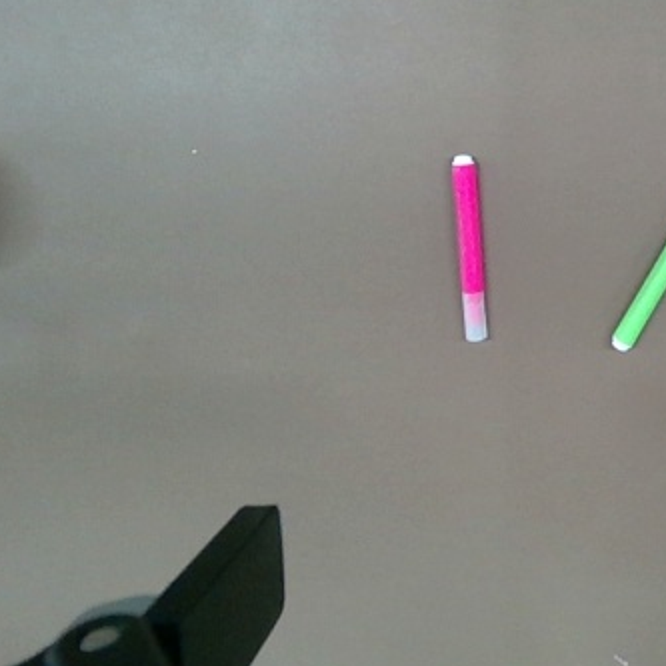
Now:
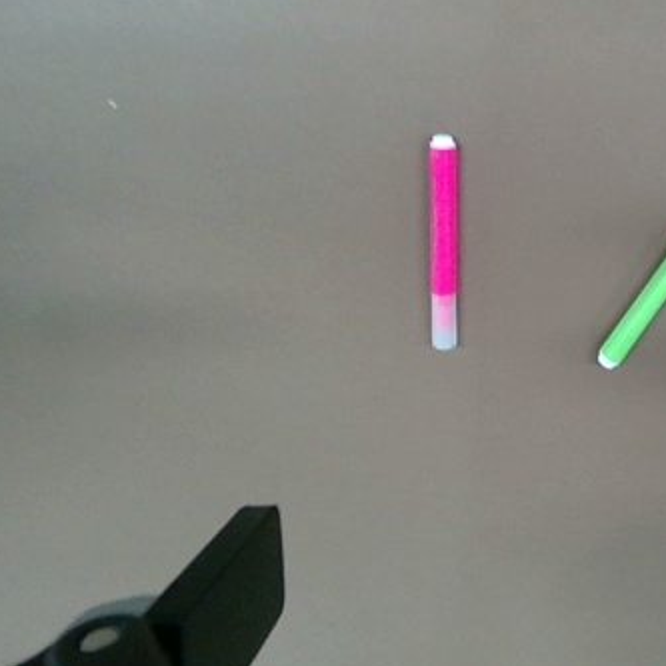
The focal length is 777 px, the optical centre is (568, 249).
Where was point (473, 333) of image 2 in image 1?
[500, 325]
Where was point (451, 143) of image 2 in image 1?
[470, 161]
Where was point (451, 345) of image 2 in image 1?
[481, 337]
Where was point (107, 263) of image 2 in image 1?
[193, 284]
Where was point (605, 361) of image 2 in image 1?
[619, 344]
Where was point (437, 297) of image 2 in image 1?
[466, 295]
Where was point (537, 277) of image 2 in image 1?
[552, 273]
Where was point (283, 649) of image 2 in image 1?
[352, 629]
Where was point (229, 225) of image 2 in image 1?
[290, 245]
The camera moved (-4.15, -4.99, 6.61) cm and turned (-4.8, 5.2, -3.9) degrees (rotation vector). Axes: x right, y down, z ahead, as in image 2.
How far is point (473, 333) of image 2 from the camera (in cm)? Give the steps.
Match in image 1: (500, 325)
Lens distortion: small
With the camera's turn undone = (500, 325) rotated by (4.8, -5.2, 3.9) degrees = (426, 253)
Parallax in y = 253 - 333 = -80 px
Pixels from centre = 253 - 249 = 4 px
Depth = (focal length · move down - pixels from centre · move ahead) / parallax = (777 · (-4.99) - 4 · 6.61) / (-80) = (-3877.23 - 26.44) / (-80) = -3903.67 / (-80) = 48.8 cm
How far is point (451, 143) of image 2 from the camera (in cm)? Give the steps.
Match in image 1: (470, 161)
Lens distortion: small
With the camera's turn undone = (470, 161) rotated by (4.8, -5.2, 3.9) degrees = (404, 83)
Parallax in y = 83 - 143 = -60 px
Pixels from centre = 83 - 249 = -166 px
Depth = (focal length · move down - pixels from centre · move ahead) / parallax = (777 · (-4.99) - (-166) · 6.61) / (-60) = (-3877.23 - (-1097.26)) / (-60) = -2779.97 / (-60) = 46.3 cm
